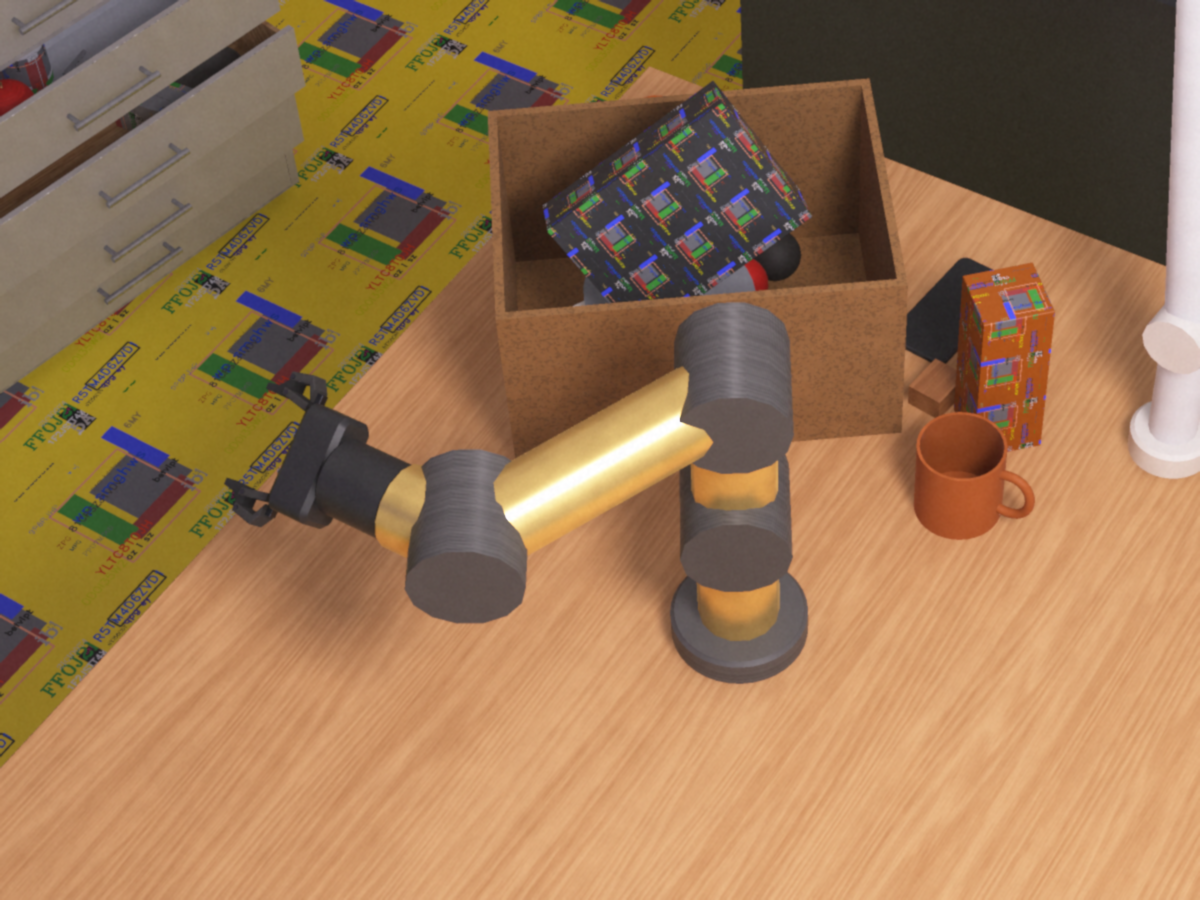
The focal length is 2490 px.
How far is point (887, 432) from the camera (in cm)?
257.0
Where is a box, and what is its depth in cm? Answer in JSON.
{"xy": [1005, 351], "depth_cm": 242.5}
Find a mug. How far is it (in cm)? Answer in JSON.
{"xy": [964, 477], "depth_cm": 252.3}
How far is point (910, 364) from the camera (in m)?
2.632
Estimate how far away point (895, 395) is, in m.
2.527
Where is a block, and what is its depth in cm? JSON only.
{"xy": [933, 389], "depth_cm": 257.1}
